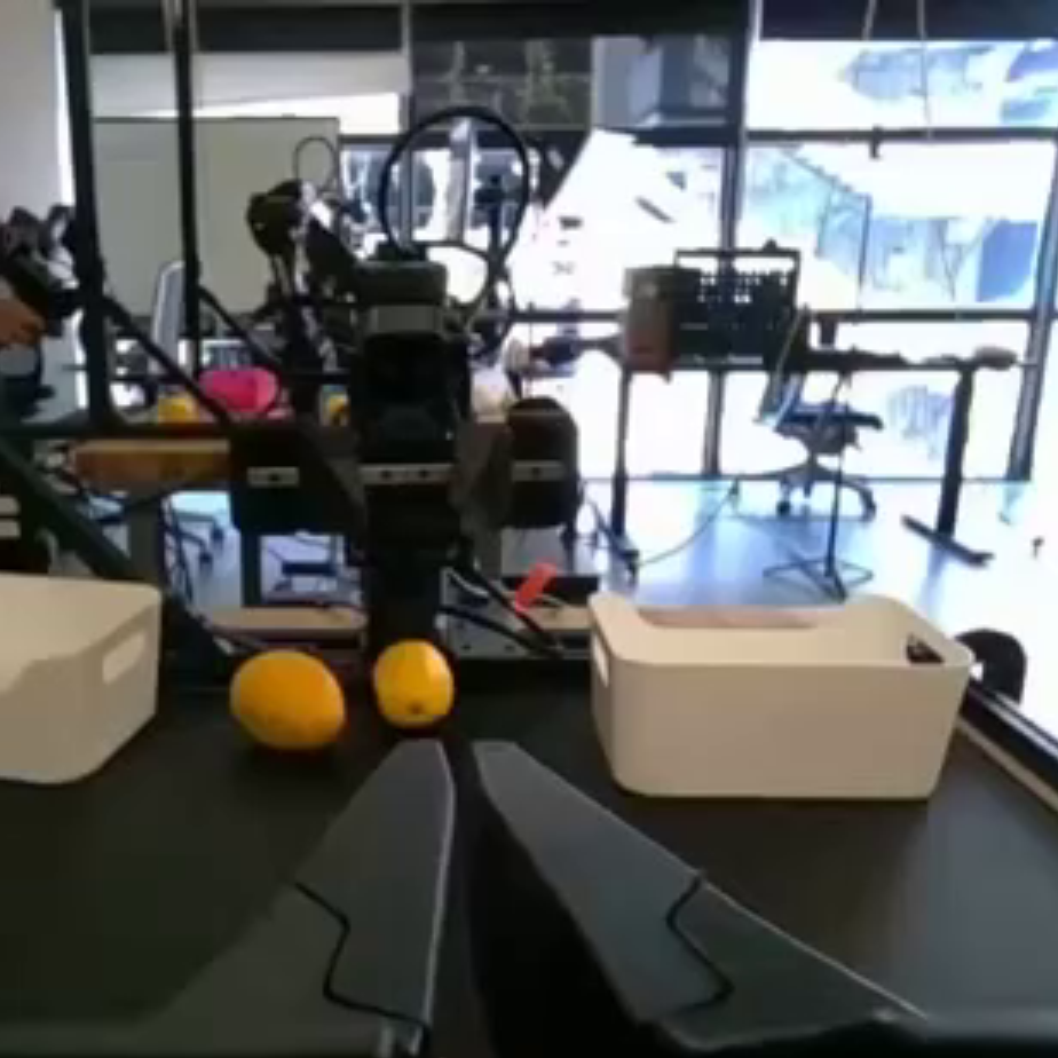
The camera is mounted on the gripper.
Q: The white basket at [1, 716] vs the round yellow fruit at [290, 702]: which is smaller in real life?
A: The round yellow fruit
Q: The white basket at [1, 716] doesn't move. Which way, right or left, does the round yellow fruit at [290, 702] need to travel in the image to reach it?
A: Left
